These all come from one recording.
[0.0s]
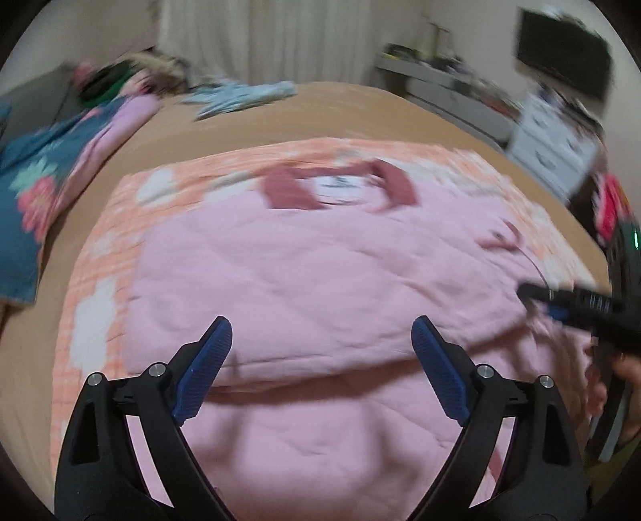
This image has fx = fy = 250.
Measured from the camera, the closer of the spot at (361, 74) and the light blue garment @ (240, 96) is the light blue garment @ (240, 96).
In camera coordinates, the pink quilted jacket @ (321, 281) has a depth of 7.3 in.
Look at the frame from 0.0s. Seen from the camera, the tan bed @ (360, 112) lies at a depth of 31.0 in.
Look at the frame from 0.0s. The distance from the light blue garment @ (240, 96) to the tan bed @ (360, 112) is 18.4 in.
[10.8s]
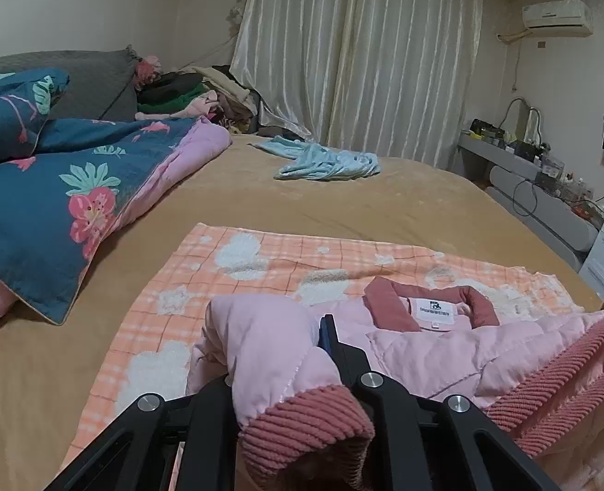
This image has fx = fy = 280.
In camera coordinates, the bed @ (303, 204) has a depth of 30.0 in.
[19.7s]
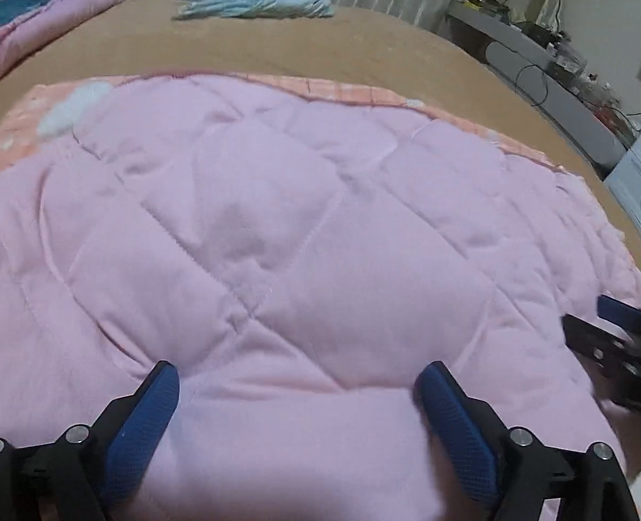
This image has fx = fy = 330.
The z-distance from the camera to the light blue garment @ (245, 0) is 24.0 in.
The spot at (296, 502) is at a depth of 2.9 in.
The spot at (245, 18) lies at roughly 23.8 in from the camera.
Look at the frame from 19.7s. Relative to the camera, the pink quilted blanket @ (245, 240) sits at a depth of 4.9 in.
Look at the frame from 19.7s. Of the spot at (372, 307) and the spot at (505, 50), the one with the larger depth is the spot at (505, 50).
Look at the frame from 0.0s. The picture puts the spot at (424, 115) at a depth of 36.4 in.
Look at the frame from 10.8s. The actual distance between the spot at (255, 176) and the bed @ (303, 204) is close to 10.1 in.
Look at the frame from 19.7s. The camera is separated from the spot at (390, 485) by 3.2 in.
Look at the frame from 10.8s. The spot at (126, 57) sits 50.3 in from the camera.
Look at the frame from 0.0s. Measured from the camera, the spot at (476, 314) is 6.9 in away.
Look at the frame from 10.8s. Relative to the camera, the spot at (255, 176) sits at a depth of 36.4 in.
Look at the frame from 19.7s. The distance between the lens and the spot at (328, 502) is 3.0 in.
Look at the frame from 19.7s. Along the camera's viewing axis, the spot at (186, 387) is 3.9 in out.
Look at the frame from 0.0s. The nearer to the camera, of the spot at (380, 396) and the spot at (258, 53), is the spot at (380, 396).
